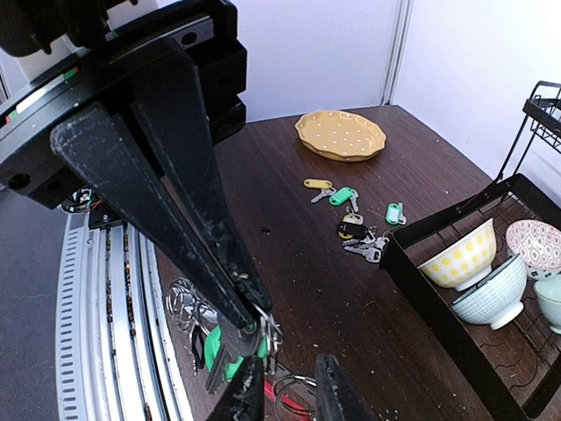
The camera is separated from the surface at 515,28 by 40.4 cm.
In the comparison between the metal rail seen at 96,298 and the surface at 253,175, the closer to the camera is the metal rail seen at 96,298.
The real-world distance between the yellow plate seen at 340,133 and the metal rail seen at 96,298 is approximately 55.5 cm.
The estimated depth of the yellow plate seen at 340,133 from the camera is 63.0 cm.
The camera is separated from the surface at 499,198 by 50.2 cm.
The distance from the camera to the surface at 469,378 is 25.7 cm.
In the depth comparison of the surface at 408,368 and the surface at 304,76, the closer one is the surface at 408,368.
